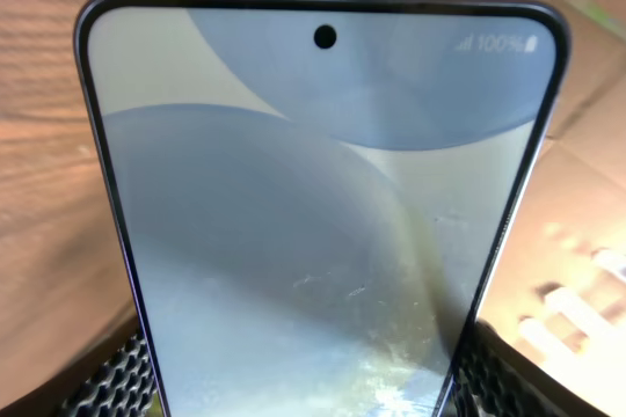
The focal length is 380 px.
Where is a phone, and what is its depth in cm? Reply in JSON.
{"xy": [320, 127], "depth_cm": 6.5}
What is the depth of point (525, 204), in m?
0.884
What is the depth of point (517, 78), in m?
0.061
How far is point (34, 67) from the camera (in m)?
0.156
